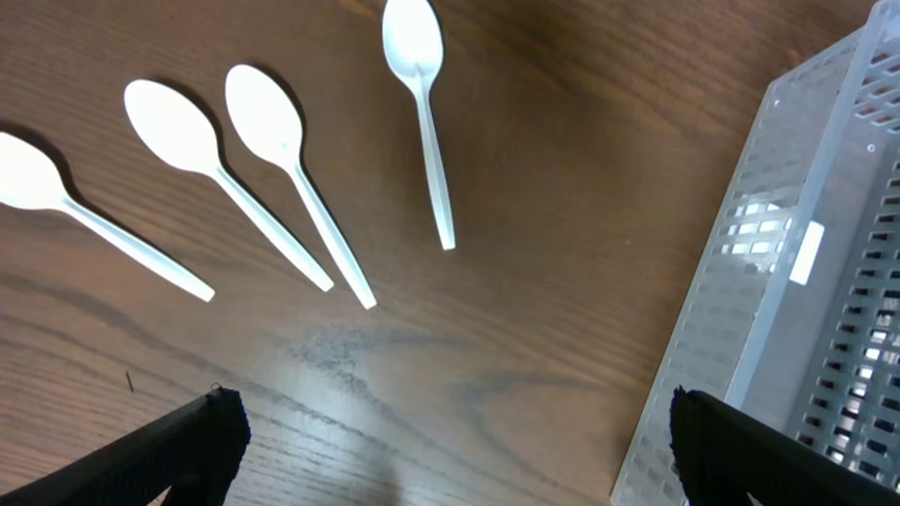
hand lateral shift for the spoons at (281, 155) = 108 mm left
